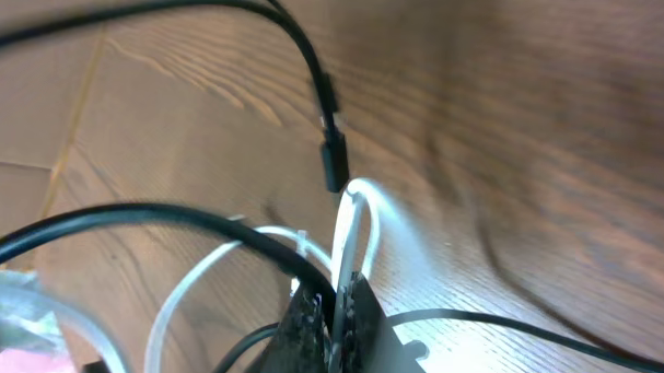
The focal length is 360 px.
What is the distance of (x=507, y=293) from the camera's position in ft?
0.658

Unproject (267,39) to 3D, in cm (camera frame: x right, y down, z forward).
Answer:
(-6.5, -14.7, 35.3)

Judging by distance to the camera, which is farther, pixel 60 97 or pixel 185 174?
pixel 60 97

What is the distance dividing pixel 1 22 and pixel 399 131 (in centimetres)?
65.9

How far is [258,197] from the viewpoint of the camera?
12.96 inches

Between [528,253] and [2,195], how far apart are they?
0.813 metres

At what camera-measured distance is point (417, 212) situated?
9.36 inches

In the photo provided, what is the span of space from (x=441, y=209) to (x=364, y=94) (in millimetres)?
107

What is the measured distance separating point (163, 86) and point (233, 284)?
11.50 inches

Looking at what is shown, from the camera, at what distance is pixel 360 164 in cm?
26.8

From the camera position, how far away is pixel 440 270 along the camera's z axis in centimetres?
22.4

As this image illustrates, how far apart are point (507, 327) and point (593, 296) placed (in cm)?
4.5

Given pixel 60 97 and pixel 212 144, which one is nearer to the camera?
pixel 212 144

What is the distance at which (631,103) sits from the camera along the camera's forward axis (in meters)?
0.178

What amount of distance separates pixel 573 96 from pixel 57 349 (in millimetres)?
1051

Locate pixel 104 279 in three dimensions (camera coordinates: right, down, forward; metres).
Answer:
(-0.320, 0.131, 0.492)

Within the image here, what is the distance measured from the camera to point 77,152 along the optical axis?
62.0cm

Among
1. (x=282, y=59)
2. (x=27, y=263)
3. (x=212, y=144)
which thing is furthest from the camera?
(x=27, y=263)

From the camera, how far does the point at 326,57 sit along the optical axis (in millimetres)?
303

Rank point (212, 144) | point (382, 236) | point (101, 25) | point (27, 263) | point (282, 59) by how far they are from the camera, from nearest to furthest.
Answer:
point (382, 236), point (282, 59), point (212, 144), point (101, 25), point (27, 263)

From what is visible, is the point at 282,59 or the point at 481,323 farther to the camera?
the point at 282,59

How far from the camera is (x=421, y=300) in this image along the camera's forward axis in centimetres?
22.9

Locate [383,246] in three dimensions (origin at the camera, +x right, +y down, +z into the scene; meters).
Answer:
(0.036, 0.042, 0.249)
